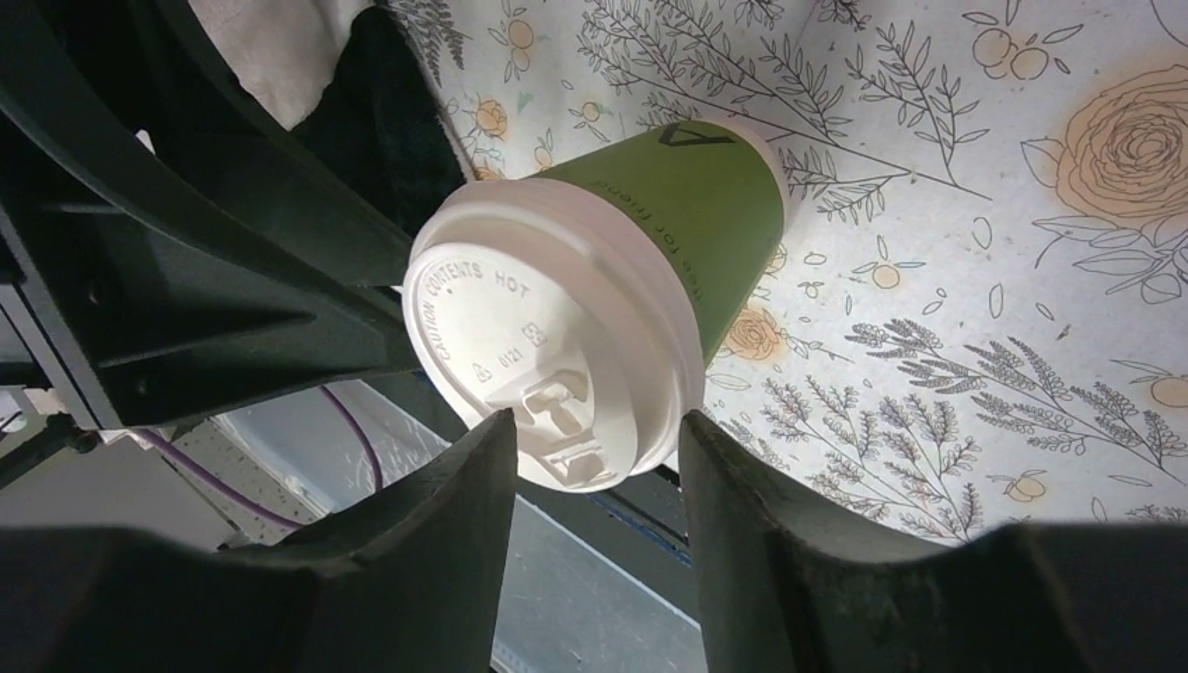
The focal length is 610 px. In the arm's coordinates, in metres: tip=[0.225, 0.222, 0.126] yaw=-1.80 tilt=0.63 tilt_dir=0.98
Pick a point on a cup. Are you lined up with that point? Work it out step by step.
Cup: pixel (587, 265)
Where the gripper would land if lowered vertically: (596, 418)
Error right in the image ≈ -0.005 m
Error up in the image ≈ 0.039 m
Image right, in the arm's axes = (cos(yaw), sin(yaw)) = (cos(-1.80), sin(-1.80)) = (-0.227, -0.974)
Image up, in the arm's axes = (-sin(yaw), cos(yaw)) = (0.974, -0.227)
Move = error right · image right + error up · image up = -0.005 · (-0.227, -0.974) + 0.039 · (0.974, -0.227) = (0.039, -0.004) m
New position = tip + move = (0.225, 0.222) + (0.039, -0.004) = (0.264, 0.218) m
Length of the move = √(0.039² + (-0.004)²) = 0.039 m
Lined up (within 0.02 m)? 0.039 ≥ 0.02, so no
